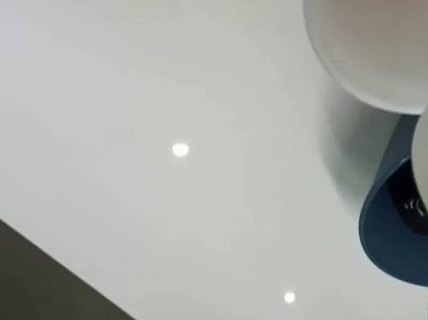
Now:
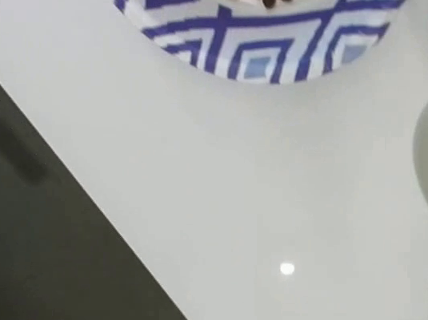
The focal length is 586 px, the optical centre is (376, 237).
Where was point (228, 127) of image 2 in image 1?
[15, 4]
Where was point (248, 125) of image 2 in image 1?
[42, 1]
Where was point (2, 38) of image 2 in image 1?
out of view
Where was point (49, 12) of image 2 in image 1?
out of view
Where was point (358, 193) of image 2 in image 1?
[203, 82]
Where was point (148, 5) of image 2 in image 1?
out of view
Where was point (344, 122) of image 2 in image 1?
out of view
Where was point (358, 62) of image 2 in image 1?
out of view
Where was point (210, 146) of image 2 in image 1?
out of view
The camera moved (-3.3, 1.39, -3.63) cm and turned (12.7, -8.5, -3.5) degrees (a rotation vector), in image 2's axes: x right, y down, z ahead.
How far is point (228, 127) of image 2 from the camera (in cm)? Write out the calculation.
In image 1: (15, 4)
Lens distortion: small
Corrected for the turn = (15, 4) rotated by (-12.7, 8.5, 3.5) degrees = (152, 139)
Disparity in x = 152 - 228 = -76 px
Pixels from centre = 152 - 376 = -224 px
Depth = (focal length × move right - pixels from centre × move ahead) / disparity = (586 × (-3.3) - (-224) × (-3.63)) / (-76) = (-1933.8 - 813.12) / (-76) = -2746.92 / (-76) = 36.1 cm
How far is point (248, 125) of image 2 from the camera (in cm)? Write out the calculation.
In image 1: (42, 1)
Lens distortion: small
Corrected for the turn = (42, 1) rotated by (-12.7, 8.5, 3.5) degrees = (174, 137)
Disparity in x = 174 - 248 = -74 px
Pixels from centre = 174 - 376 = -202 px
Depth = (focal length × move right - pixels from centre × move ahead) / disparity = (586 × (-3.3) - (-202) × (-3.63)) / (-74) = (-1933.8 - 733.26) / (-74) = -2667.06 / (-74) = 36.0 cm
